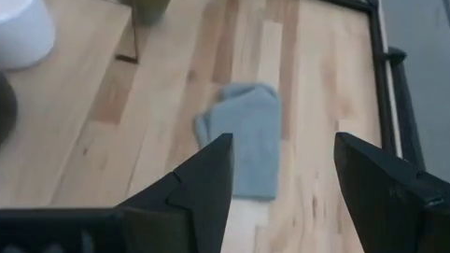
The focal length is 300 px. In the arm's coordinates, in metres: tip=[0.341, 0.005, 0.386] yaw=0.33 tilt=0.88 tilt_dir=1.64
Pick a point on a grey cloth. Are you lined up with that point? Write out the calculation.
Grey cloth: at (246, 116)
Going straight down, the gripper lands at: (183, 223)
Offset right in the picture ~ 0.086 m
Offset up in the picture ~ 0.171 m
Picture right, in the arm's axes = (cos(yaw), sin(yaw)) = (cos(0.33), sin(0.33)) = (0.946, 0.324)
Picture up, in the arm's axes = (-sin(yaw), cos(yaw)) = (-0.324, 0.946)
Move = offset right * picture right + offset up * picture up = 0.086 * (0.946, 0.324) + 0.171 * (-0.324, 0.946) = (0.026, 0.190) m
Goal = tip + move = (0.341, 0.005) + (0.026, 0.190) = (0.367, 0.195) m
Distance to move = sqrt(0.026**2 + 0.190**2) = 0.192 m
Lined up (within 0.02 m)? 0.192 >= 0.02, so no
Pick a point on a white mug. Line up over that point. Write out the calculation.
White mug: at (5, 24)
Going straight down, the gripper lands at: (183, 223)
Offset right in the picture ~ -0.198 m
Offset up in the picture ~ 0.149 m
Picture right, in the arm's axes = (cos(yaw), sin(yaw)) = (cos(0.33), sin(0.33)) = (0.946, 0.324)
Picture up, in the arm's axes = (-sin(yaw), cos(yaw)) = (-0.324, 0.946)
Move = offset right * picture right + offset up * picture up = -0.198 * (0.946, 0.324) + 0.149 * (-0.324, 0.946) = (-0.236, 0.077) m
Goal = tip + move = (0.341, 0.005) + (-0.236, 0.077) = (0.105, 0.082) m
Distance to move = sqrt((-0.236)**2 + 0.077**2) = 0.248 m
Lined up already (within 0.02 m)? 0.248 >= 0.02, so no
